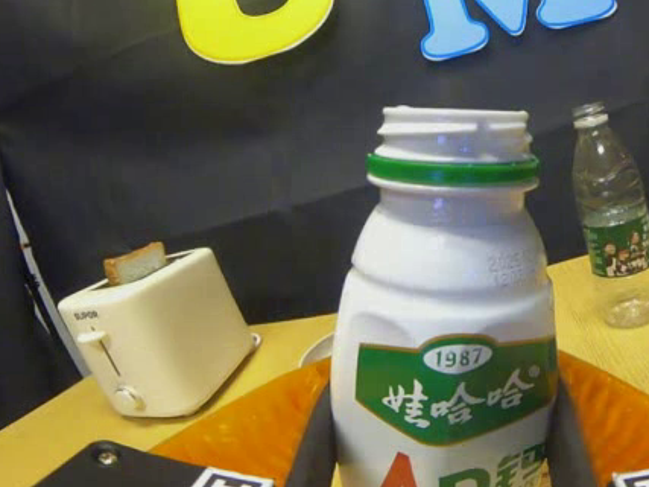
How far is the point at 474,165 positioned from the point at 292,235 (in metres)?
0.71

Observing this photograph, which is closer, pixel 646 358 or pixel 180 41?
pixel 646 358

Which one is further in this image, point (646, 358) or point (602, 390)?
point (646, 358)

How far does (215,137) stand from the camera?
0.79 metres

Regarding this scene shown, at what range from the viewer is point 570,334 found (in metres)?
0.42

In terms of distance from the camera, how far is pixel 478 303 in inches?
3.97

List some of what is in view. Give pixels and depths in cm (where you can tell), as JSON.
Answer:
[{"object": "cream toaster", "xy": [155, 340], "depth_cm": 46.1}, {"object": "clear plastic water bottle", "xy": [616, 215]}, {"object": "white juice bottle", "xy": [446, 384], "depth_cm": 10.1}]

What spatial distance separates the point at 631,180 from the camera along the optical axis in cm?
34.3

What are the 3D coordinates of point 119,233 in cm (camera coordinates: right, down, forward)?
(-37.8, -0.5, 86.4)

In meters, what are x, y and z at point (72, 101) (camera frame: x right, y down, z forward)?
(-0.494, -0.270, 0.826)

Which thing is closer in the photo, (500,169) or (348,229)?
(500,169)

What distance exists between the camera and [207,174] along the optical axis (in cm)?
80.4

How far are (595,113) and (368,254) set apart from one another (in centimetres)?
33.2

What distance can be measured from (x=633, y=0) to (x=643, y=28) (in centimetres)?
5.6

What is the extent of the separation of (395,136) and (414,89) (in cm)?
65.6

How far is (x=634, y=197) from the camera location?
346 millimetres

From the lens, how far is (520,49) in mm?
653

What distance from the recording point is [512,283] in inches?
4.03
